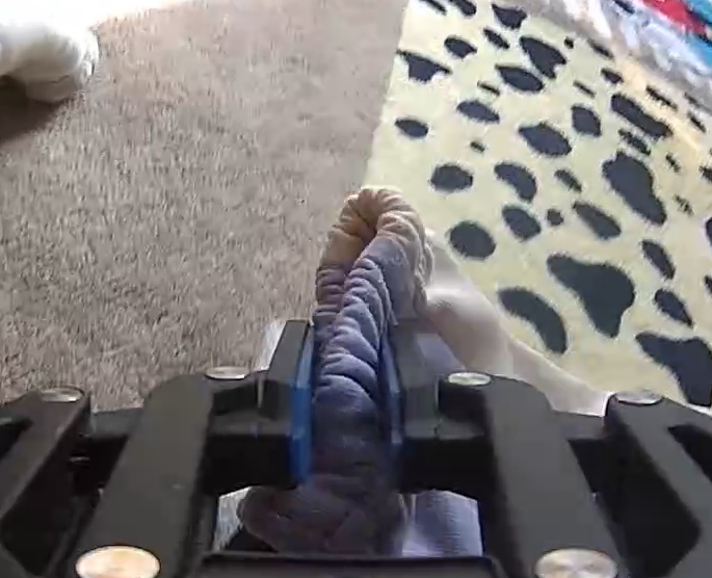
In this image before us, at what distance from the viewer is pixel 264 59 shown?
0.31 meters

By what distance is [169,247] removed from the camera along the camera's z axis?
0.23 metres

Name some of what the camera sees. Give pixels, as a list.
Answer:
- lilac trousers [368,313]

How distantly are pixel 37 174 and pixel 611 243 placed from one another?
0.23 metres

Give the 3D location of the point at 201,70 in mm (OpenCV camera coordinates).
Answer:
(-60, -83, 285)

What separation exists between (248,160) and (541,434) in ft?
0.63

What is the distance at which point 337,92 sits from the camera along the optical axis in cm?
31.1

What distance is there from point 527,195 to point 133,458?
10.13 inches

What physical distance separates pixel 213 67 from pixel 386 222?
0.15 metres

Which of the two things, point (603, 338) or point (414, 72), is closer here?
point (603, 338)

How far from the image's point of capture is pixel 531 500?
0.249 ft

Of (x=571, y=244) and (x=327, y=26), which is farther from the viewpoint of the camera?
(x=327, y=26)

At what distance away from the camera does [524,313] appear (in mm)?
271

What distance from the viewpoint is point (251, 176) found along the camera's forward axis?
26.1 centimetres

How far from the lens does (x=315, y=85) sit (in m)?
0.31

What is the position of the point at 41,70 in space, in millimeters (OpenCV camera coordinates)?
(-101, -67, 225)

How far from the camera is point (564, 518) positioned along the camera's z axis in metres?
0.07

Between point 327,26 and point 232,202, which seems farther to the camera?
point 327,26
